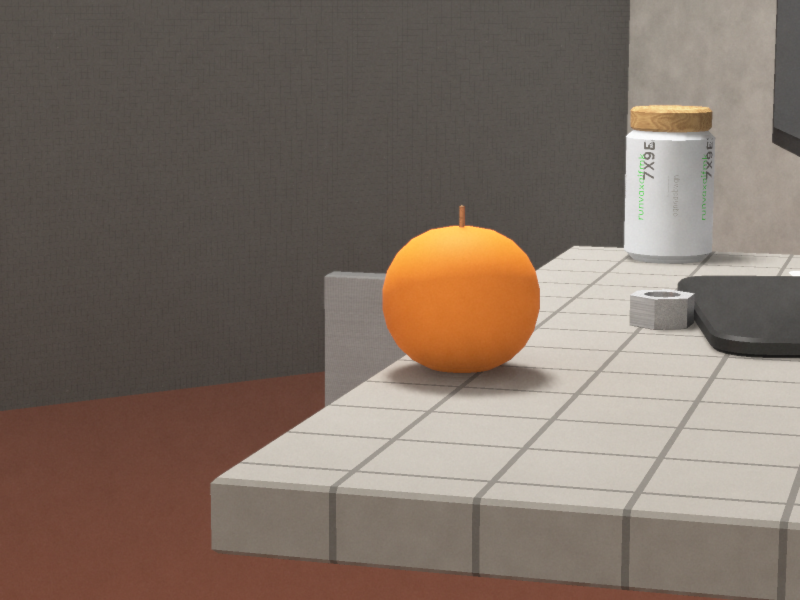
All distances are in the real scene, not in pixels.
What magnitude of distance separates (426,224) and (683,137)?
11.923ft

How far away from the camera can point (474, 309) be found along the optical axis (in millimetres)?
873

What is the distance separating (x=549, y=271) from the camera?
1.246 m

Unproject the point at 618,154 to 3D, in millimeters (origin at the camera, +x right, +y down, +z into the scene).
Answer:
(604, -402, 5214)

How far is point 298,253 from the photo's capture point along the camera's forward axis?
15.417 feet

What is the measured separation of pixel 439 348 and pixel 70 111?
3.551 metres

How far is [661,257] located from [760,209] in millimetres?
3608

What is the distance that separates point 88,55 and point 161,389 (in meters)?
0.819

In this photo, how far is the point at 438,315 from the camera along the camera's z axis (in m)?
0.875

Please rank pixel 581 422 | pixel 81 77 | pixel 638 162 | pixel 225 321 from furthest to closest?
pixel 225 321
pixel 81 77
pixel 638 162
pixel 581 422

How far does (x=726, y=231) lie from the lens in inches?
193.62

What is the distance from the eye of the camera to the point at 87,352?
4423mm

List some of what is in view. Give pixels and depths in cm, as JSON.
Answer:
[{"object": "jar", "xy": [669, 184], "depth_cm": 126.9}]

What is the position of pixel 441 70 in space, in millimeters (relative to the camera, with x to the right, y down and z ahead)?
(107, -591, 4857)

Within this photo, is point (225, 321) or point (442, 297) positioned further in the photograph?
point (225, 321)

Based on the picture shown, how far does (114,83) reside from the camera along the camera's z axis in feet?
14.332

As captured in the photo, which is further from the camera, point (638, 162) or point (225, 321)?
point (225, 321)

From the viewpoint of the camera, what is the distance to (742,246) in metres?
4.872
